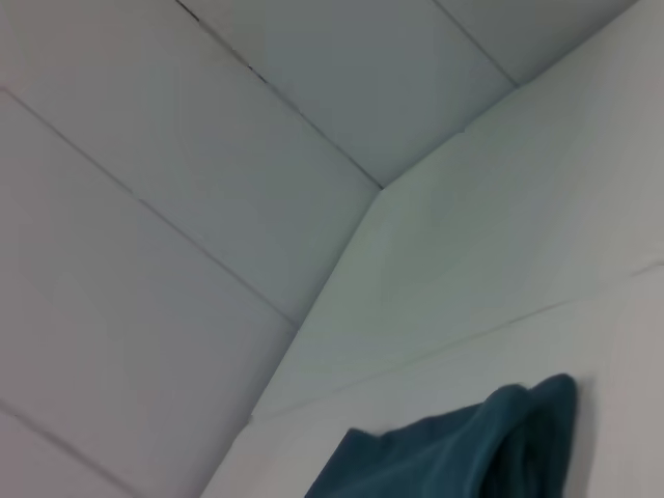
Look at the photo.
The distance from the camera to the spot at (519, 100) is 1040 millimetres.
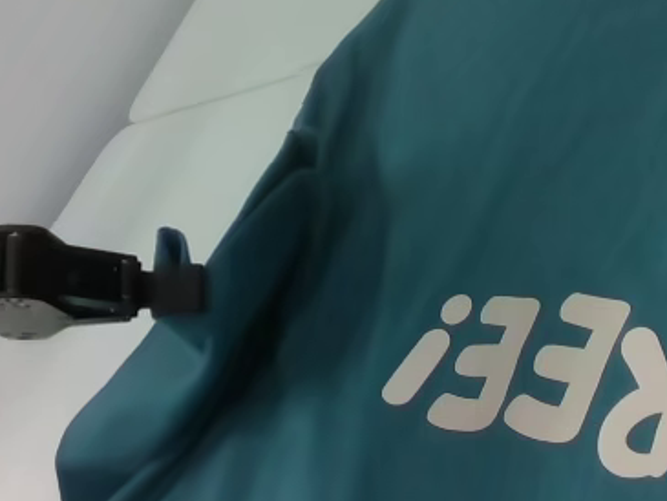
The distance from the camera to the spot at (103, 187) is 851 millimetres.
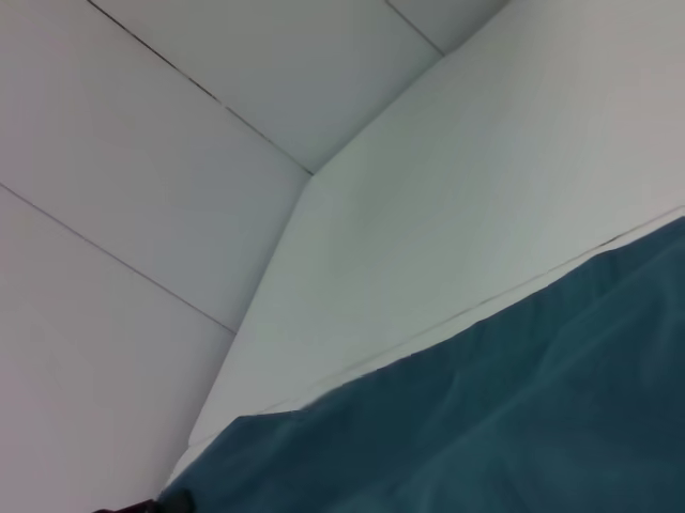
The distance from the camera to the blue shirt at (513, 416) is 403 millimetres.
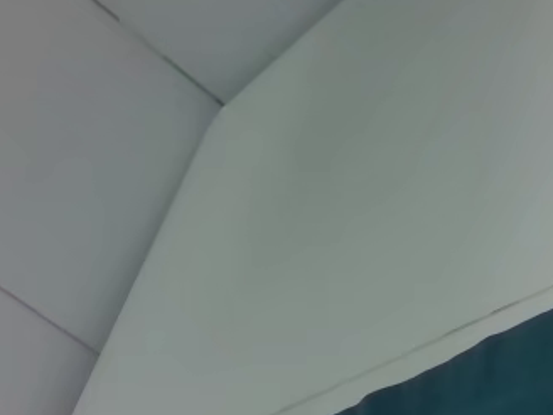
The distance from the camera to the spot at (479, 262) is 553 millimetres.
